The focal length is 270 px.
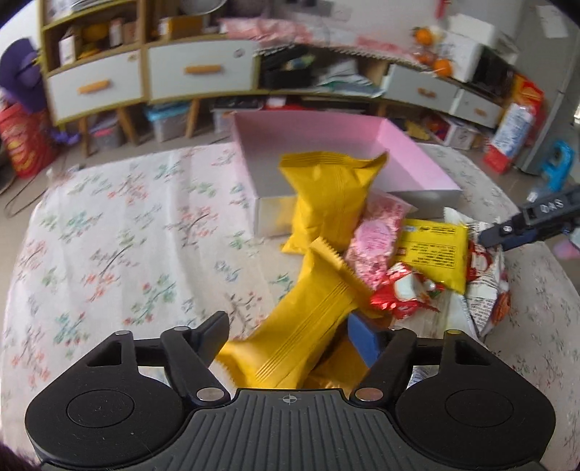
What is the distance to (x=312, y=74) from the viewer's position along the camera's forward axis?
2.897 feet

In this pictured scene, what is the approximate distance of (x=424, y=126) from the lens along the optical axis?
140.3 centimetres

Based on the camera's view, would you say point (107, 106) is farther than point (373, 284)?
Yes

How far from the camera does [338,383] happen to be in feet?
0.54

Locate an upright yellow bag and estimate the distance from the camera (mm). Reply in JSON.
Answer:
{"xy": [326, 196], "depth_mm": 188}

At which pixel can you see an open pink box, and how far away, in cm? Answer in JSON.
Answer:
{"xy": [417, 156], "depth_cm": 34.1}

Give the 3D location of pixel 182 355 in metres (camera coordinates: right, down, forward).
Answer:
(-0.035, 0.034, 0.077)

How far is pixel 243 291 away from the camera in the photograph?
0.21 m

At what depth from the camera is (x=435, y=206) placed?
0.933ft

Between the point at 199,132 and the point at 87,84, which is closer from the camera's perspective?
the point at 87,84

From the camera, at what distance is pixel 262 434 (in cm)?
4.7

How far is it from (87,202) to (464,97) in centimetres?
157.8

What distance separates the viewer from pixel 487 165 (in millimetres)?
1316

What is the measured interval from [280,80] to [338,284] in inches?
36.29

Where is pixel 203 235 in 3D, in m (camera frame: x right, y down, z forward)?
(-0.081, -0.014, 0.241)

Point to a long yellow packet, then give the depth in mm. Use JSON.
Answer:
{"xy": [308, 319], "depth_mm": 159}

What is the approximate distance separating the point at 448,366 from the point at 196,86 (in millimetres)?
989

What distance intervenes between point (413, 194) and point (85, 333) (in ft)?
1.08

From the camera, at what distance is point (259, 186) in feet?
0.95

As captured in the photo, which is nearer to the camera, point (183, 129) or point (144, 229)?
point (144, 229)
